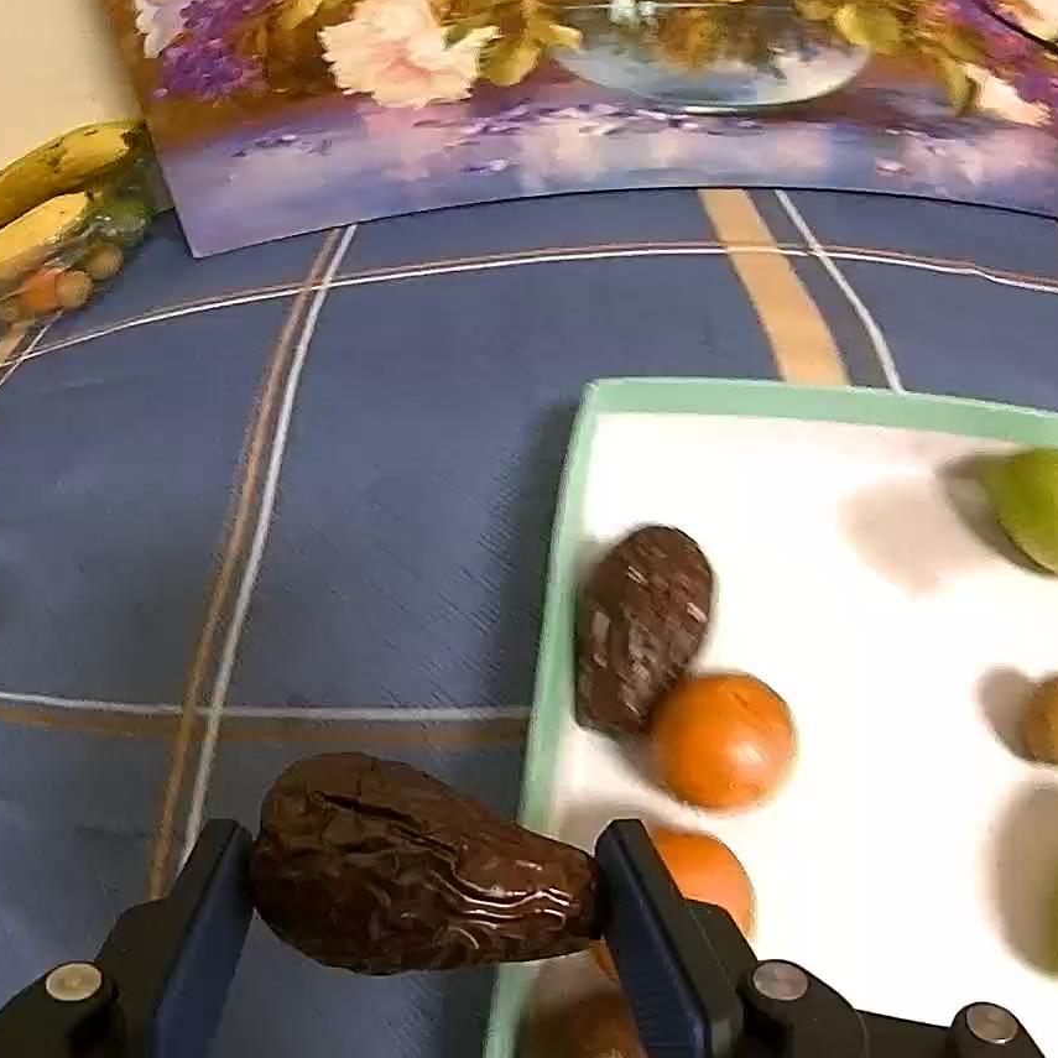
**Discarding the one that sits lower in the picture, which of the big green oval fruit @ (1056, 509) or the wrinkled dark brown fruit @ (375, 865) is kept?
Options: the wrinkled dark brown fruit | the big green oval fruit**
the big green oval fruit

**To make the wrinkled dark brown fruit @ (375, 865)'s bounding box enclose the big green oval fruit @ (1056, 509) as well, do you extend it on the right or left side?
Options: right | left**
right

**Treated as a south-up map, would the big green oval fruit @ (1056, 509) lie to the north of the wrinkled dark brown fruit @ (375, 865)?
Options: no | yes**
no

**If the wrinkled dark brown fruit @ (375, 865) were pushed straight toward the big green oval fruit @ (1056, 509), which way would it move from the camera's view, right or left?
Options: left | right**
right

